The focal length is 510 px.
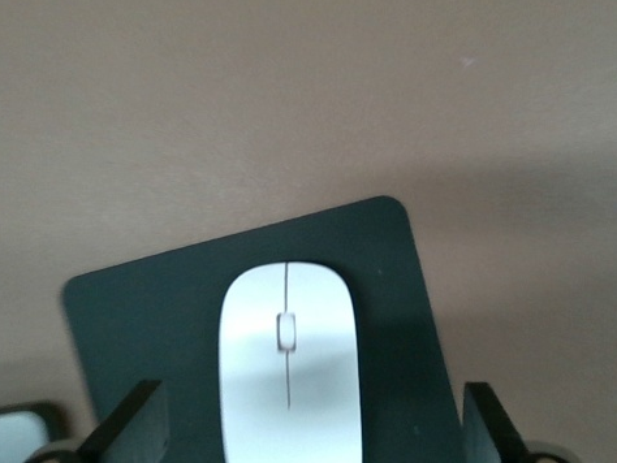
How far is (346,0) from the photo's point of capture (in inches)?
8.68

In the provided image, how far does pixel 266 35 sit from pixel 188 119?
0.05 m

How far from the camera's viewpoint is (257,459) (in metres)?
0.21

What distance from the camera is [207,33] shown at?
0.745 feet

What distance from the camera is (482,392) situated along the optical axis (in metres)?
0.14

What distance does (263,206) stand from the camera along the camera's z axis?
230 mm

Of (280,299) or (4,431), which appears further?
(4,431)

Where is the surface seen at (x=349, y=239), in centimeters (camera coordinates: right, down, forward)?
(1.9, 0.4, 22.6)

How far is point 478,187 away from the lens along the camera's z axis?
0.723ft

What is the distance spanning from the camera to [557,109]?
21.5 centimetres

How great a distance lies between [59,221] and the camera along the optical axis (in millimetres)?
239

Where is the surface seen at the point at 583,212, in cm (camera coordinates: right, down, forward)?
(12.4, -0.8, 21.7)

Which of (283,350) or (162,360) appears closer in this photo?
(283,350)

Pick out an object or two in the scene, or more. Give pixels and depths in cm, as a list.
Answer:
- mouse (289, 405): 20.5 cm

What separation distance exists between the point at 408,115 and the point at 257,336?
0.378ft

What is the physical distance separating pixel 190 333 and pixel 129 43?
13.4cm

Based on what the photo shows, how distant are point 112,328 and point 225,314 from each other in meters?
0.07
